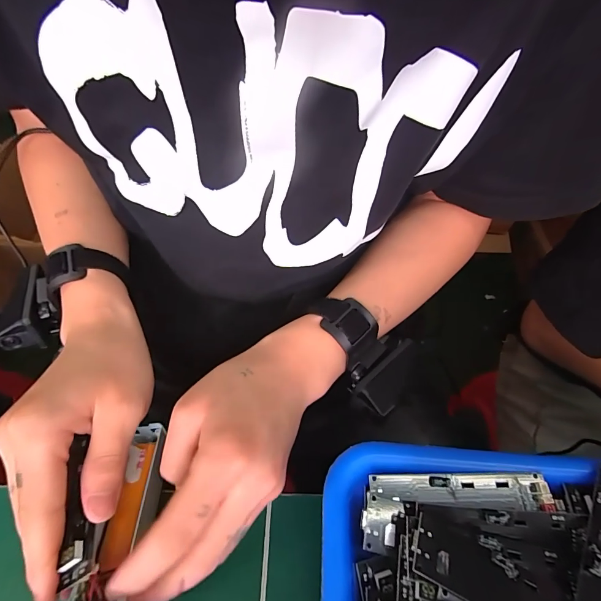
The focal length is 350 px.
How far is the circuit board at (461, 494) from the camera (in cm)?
18.5
